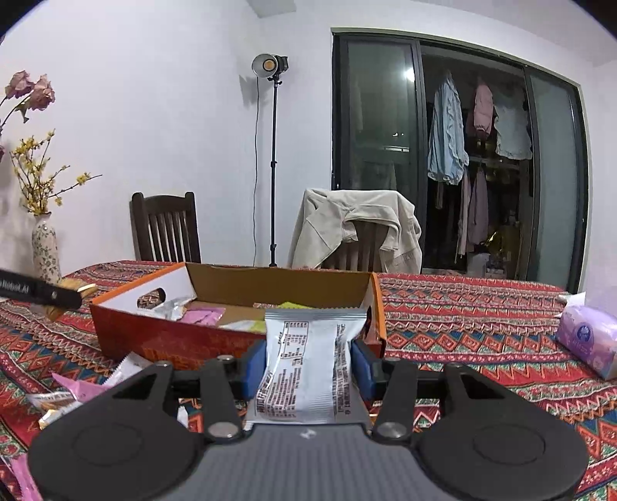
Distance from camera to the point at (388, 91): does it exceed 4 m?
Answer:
No.
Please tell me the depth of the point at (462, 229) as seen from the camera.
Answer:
The camera is 280.0 cm from the point at (462, 229).
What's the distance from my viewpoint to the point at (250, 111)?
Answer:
I'd say 167.0 cm.
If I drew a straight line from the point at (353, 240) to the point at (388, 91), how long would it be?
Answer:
That's roughly 139.7 cm.
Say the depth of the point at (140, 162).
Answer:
Looks like 87.8 cm.
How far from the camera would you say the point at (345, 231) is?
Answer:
It's about 119.9 cm away.
